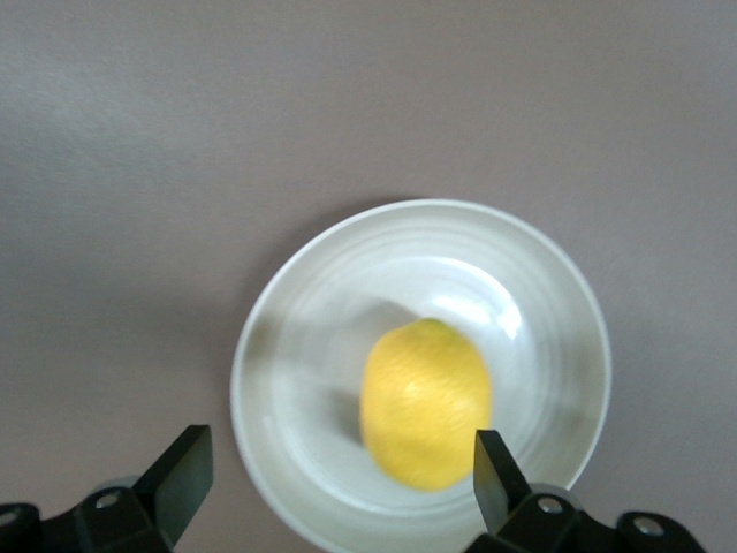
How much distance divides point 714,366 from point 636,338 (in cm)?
5.8

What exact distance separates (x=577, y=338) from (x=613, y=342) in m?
0.04

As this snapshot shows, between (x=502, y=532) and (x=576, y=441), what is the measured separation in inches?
7.38

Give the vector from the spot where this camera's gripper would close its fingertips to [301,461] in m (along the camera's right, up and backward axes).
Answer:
(-0.028, -0.034, -0.074)

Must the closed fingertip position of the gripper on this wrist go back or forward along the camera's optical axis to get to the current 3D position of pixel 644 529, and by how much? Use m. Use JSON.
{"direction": "back", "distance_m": 0.070}

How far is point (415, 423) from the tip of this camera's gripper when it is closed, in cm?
4.0

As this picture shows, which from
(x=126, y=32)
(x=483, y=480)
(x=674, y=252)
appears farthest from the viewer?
(x=674, y=252)

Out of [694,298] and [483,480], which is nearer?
[483,480]

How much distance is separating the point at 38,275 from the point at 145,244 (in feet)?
0.18

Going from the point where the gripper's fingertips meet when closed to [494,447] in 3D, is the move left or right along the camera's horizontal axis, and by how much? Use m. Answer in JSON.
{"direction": "right", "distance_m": 0.048}

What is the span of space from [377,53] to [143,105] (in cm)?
12.0

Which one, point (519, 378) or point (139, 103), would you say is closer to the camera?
point (139, 103)

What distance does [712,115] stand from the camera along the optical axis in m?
0.26

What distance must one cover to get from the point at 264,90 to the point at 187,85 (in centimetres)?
3.8

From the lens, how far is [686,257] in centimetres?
26.4

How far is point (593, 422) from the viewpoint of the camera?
0.811 ft

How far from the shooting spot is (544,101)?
24.3 cm

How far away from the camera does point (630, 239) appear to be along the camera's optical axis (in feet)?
0.85

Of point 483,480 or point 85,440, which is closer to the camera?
point 483,480

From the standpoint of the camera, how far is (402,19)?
229 mm

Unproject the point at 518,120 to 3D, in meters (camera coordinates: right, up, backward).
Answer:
(0.080, 0.088, -0.242)

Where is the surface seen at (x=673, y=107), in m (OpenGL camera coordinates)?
(0.171, 0.099, -0.251)

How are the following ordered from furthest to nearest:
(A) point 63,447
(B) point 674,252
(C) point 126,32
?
(B) point 674,252
(A) point 63,447
(C) point 126,32

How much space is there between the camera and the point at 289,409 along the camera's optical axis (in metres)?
0.23

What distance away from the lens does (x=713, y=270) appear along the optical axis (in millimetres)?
267

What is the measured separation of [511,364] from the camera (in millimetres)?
249

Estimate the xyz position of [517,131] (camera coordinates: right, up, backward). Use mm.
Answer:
(79, 82, -243)
